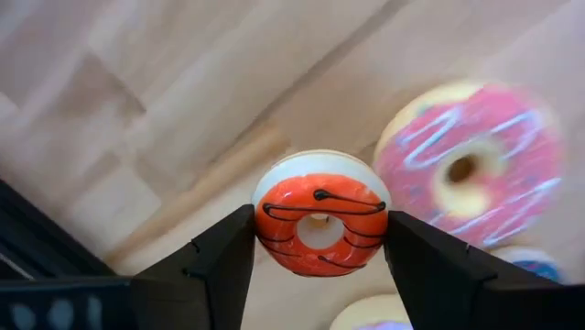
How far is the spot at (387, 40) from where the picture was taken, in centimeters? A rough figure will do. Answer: 14 centimeters
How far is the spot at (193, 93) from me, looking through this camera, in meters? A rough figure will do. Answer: 0.15 meters
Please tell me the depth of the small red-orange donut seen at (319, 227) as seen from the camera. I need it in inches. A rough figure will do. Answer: 4 inches
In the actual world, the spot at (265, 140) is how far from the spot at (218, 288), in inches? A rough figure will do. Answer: 4 inches
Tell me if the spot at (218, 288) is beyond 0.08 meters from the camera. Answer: no
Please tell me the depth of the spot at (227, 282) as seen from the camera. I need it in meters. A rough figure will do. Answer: 0.07 meters
